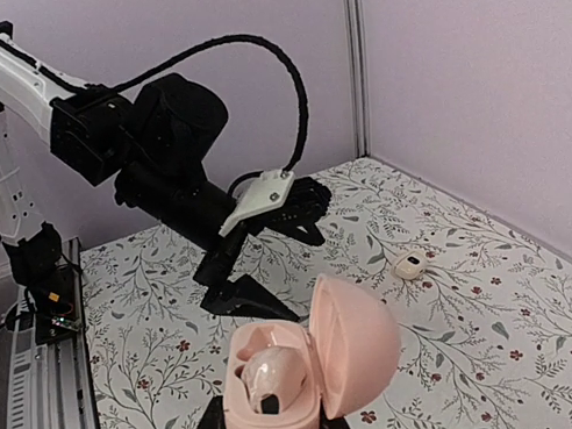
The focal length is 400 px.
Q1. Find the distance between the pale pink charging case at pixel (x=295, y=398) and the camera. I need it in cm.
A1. The estimated depth of the pale pink charging case at pixel (x=295, y=398) from the camera is 7.3 centimetres.

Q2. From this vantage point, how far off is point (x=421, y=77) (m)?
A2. The estimated depth of point (x=421, y=77) from the camera is 0.755 metres.

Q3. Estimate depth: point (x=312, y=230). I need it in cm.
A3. The camera is separated from point (x=312, y=230) by 42.2 centimetres.

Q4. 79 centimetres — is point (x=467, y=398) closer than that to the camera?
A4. Yep.

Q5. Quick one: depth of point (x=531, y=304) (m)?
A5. Point (x=531, y=304) is at a depth of 0.474 metres.

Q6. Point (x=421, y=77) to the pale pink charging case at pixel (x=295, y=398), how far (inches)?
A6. From point (x=421, y=77) to the pale pink charging case at pixel (x=295, y=398) it is 31.6 inches.

